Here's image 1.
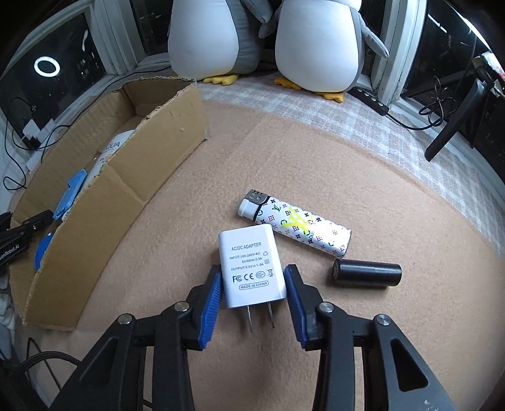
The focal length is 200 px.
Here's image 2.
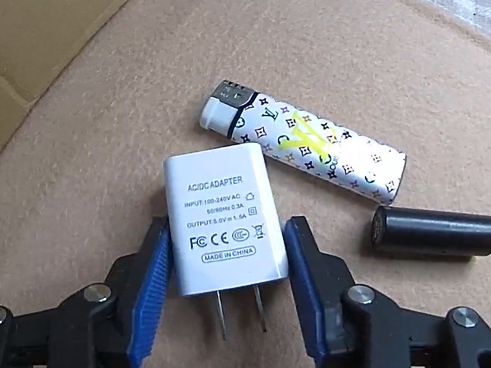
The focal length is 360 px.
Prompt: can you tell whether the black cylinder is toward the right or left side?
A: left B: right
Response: B

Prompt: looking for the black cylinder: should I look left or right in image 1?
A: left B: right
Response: B

